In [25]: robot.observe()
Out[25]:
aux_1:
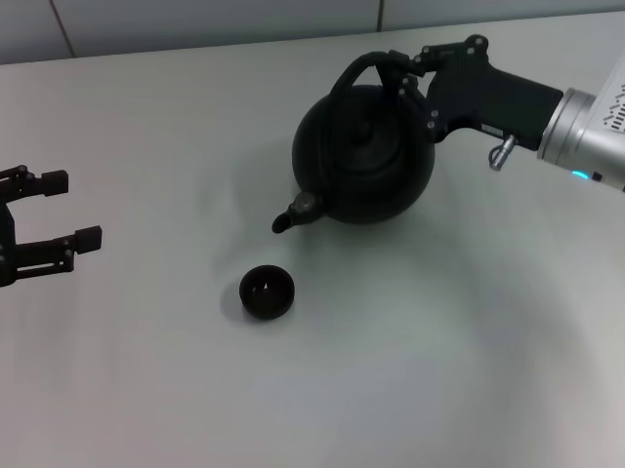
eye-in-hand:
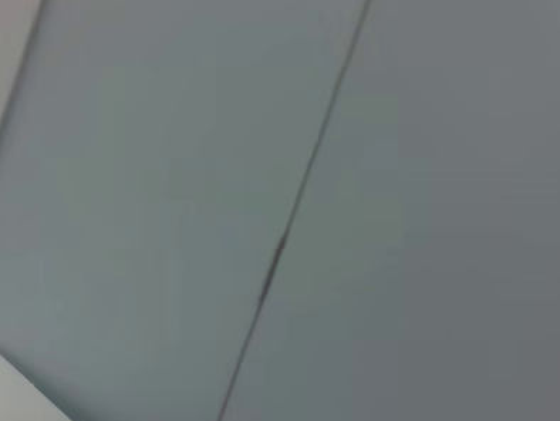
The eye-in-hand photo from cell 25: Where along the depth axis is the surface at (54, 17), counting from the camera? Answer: ~0.801 meters
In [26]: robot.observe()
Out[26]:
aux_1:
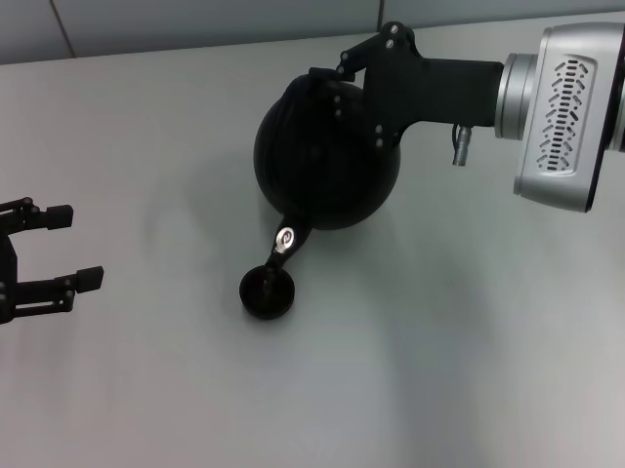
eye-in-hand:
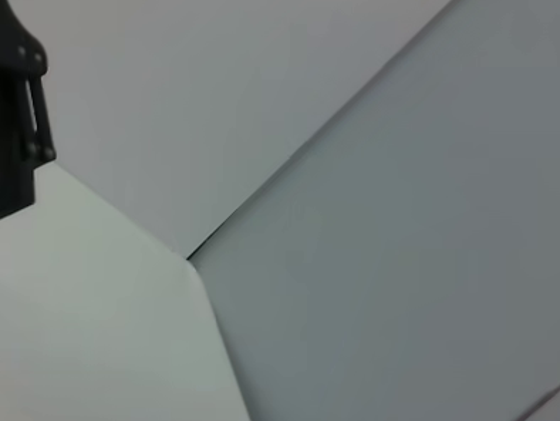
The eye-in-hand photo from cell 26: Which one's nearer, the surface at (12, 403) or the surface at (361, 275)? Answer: The surface at (12, 403)
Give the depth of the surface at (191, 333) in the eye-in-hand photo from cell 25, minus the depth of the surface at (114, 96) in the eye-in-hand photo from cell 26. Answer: -0.138 meters
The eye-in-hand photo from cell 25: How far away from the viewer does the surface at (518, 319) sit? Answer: ~0.469 meters
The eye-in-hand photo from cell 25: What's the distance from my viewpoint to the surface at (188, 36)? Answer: ~0.683 meters
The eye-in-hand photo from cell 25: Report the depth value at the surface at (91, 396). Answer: ~0.688 meters
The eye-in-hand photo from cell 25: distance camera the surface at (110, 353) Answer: ~0.683 meters
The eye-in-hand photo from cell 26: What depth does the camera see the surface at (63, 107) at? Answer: ~0.763 meters
